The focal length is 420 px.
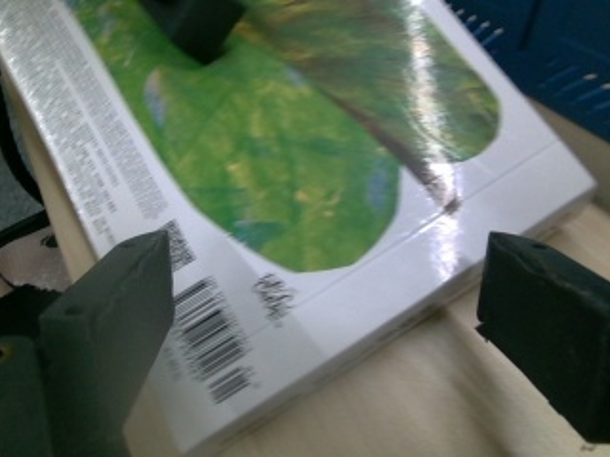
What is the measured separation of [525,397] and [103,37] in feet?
0.553

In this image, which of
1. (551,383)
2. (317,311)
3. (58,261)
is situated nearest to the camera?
(551,383)

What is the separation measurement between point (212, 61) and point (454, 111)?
0.249ft

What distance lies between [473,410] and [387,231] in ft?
0.177

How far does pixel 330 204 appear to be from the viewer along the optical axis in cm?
10.2

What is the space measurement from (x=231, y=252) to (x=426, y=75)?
0.072 m

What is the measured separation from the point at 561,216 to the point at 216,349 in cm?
8.8

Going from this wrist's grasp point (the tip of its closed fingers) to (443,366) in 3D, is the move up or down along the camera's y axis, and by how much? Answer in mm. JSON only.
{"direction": "down", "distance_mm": 32}

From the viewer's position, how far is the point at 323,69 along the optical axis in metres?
0.129

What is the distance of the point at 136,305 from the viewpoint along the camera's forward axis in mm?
72

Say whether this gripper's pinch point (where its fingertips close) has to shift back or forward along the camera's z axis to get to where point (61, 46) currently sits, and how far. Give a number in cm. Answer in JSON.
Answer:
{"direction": "forward", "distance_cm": 2.6}

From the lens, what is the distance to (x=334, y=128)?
0.111 meters

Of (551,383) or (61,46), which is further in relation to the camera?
(61,46)

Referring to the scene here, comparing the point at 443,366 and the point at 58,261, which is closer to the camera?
the point at 443,366

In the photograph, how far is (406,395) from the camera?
0.374 ft

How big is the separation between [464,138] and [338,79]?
4.4 centimetres

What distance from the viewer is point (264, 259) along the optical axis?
0.108 m

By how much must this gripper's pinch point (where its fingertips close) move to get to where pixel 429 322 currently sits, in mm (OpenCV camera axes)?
(32, 21, 11)

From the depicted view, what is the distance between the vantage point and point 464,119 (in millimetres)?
107

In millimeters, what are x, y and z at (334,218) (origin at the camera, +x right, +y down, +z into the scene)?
(7, -3, 101)

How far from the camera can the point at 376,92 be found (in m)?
0.122

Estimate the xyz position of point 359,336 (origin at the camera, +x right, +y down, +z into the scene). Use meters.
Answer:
(0.012, 0.025, 0.097)

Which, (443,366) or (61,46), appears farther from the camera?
(61,46)

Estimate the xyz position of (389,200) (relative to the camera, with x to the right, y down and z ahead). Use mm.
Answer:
(20, -7, 101)

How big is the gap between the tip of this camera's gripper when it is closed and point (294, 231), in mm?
12

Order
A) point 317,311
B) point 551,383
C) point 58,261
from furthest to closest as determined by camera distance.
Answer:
point 58,261 → point 317,311 → point 551,383

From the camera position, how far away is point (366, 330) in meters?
0.095
